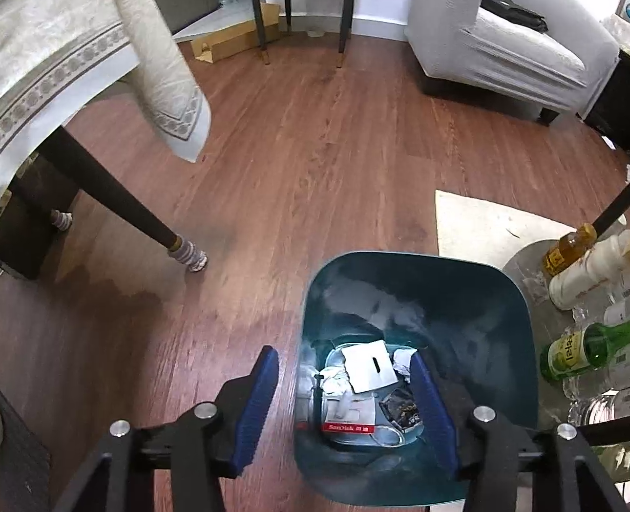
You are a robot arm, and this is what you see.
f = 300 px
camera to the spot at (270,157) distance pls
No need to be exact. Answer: Around 75 centimeters
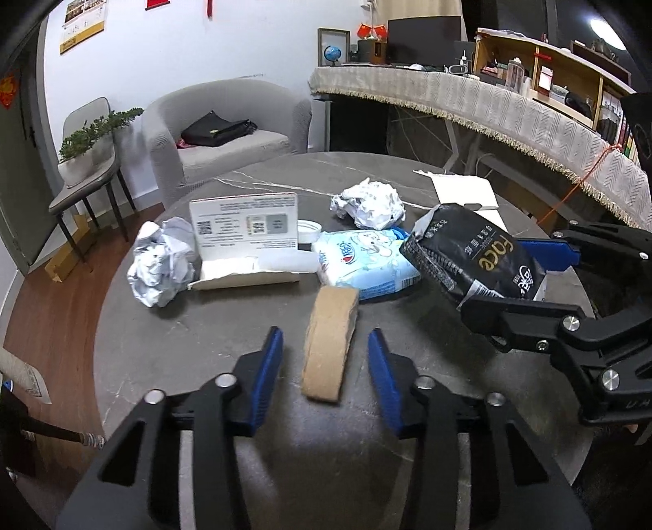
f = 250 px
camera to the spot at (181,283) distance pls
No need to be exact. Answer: Around 15 centimeters
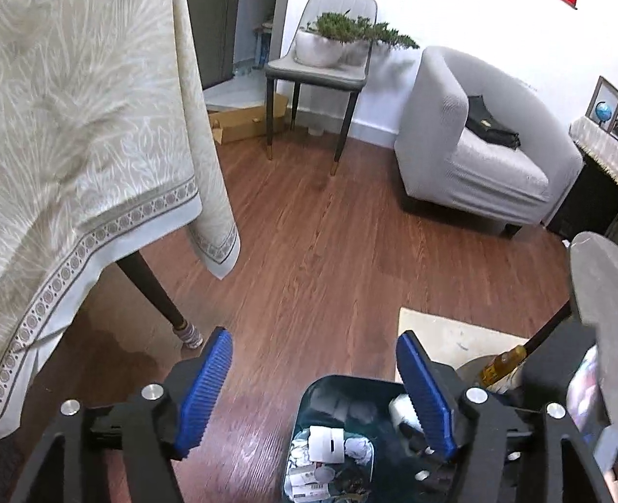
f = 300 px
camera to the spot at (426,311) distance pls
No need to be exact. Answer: Around 84 centimeters
